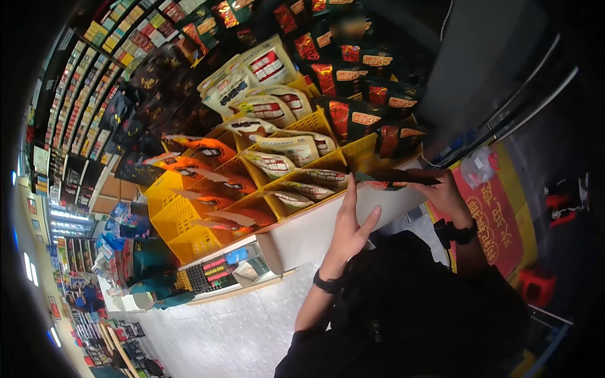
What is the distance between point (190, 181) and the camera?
0.545 m

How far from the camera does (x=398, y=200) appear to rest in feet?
2.066

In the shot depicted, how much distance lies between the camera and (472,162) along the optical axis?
111.2 cm

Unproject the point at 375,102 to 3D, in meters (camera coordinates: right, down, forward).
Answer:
(0.175, -0.236, 0.457)

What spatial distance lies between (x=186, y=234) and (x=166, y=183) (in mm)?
218

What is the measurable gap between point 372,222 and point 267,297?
1.528 metres

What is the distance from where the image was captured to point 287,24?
38.6cm

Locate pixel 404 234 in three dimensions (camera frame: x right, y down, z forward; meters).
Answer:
(0.416, 0.192, 0.763)

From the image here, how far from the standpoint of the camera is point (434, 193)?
1.046ft

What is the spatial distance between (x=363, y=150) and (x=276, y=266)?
0.510 m

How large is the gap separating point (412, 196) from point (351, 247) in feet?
1.379

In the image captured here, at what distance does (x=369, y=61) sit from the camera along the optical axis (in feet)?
1.299

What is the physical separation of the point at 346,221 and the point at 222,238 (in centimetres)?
55.4

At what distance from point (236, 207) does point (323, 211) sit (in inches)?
11.46

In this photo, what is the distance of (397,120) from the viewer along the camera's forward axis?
466 mm

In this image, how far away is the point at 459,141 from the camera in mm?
707

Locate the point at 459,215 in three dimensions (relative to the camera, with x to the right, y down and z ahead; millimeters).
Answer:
(290, 48, 289)

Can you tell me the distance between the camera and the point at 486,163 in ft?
3.218
